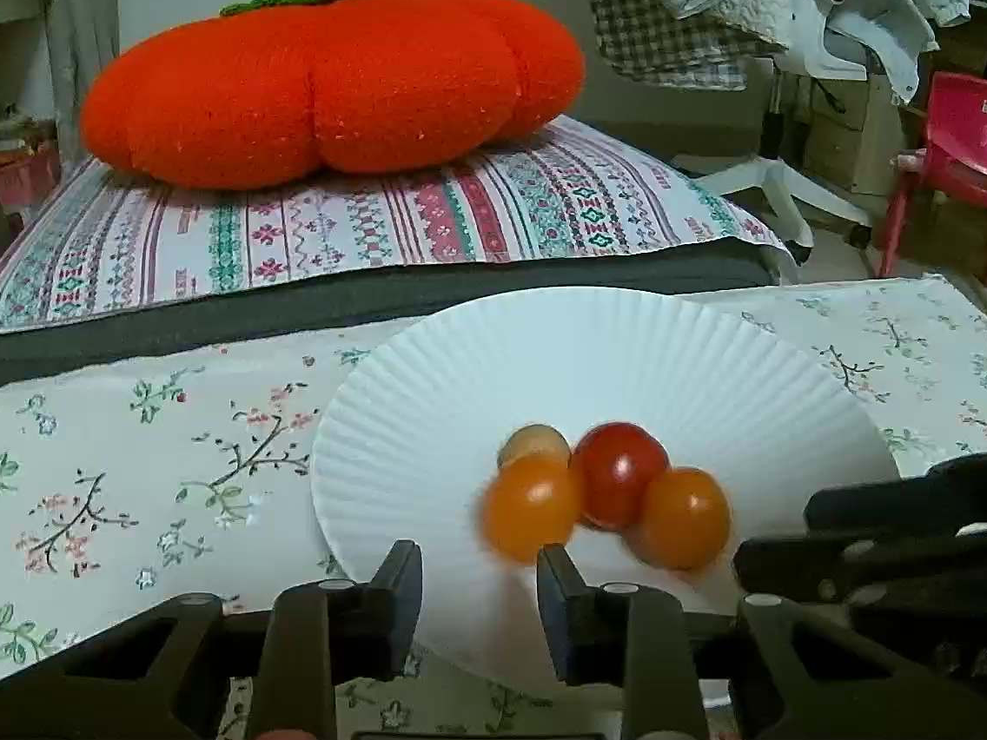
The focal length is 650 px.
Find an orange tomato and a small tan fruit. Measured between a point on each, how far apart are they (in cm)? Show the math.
Orange tomato: pixel (529, 507), depth ~ 20.9 cm
Small tan fruit: pixel (534, 441), depth ~ 24.1 cm
Offset in the image plane ~ 2.0 cm
Depth offset = 24.1 - 20.9 = 3.2 cm
Straight-line distance = sqrt(offset in the image plane**2 + depth offset**2) = sqrt(2.0**2 + 3.2**2) = 3.8 cm
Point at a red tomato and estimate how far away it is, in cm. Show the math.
Location: (619, 474)
Edges: (584, 522), (639, 427)
Span in pixels = sqrt((639 - 584)**2 + (522 - 427)**2) = 110 px
Actual span ~ 3.9 cm
Distance from the camera = focal length * actual span / span in pixels = 650 * 3.9 / 110 = 23.0 cm
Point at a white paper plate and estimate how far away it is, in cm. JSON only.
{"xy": [715, 371], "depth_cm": 27.7}
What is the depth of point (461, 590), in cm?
19.0
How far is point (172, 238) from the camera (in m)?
0.33
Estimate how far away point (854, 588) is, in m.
0.12
